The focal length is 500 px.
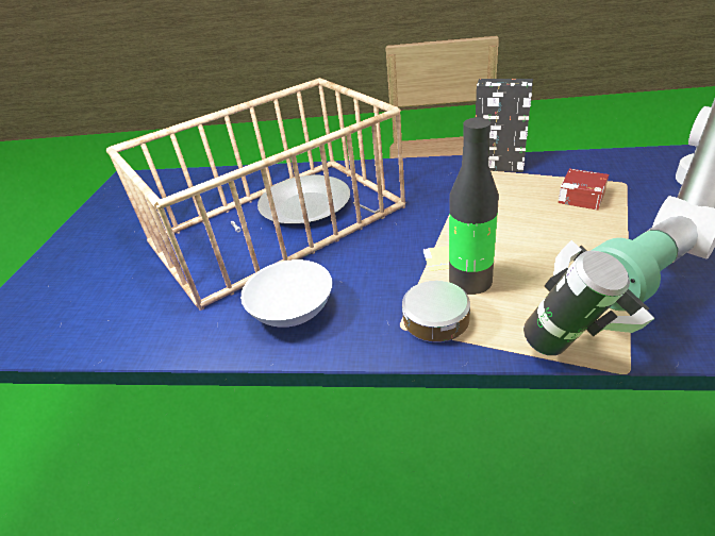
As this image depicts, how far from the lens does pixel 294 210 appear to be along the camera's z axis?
35.26 inches

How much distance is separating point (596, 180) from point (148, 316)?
722 mm

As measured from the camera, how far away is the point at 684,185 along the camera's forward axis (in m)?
0.63

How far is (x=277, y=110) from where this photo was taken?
2.912 feet

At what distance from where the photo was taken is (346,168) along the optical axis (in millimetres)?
971

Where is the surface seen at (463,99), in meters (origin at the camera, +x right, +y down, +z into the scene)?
(0.424, -0.675, 1.999)

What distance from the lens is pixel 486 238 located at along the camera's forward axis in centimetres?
62.4

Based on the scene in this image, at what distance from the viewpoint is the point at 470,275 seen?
0.66 metres

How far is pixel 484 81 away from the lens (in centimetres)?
85.9

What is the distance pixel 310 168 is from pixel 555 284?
629 millimetres

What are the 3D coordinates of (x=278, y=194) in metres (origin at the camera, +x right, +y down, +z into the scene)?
(-0.146, -0.136, 0.930)

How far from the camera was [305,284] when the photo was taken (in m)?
0.72

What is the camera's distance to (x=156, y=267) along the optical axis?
0.81 meters

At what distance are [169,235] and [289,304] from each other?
18.0 cm

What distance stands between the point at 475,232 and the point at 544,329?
147mm

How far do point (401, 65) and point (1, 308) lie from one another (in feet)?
5.25

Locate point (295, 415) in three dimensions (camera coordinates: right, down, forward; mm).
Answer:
(-204, 485, 1660)

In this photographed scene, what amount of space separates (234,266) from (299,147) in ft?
0.73

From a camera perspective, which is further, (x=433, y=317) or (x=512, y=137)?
(x=512, y=137)
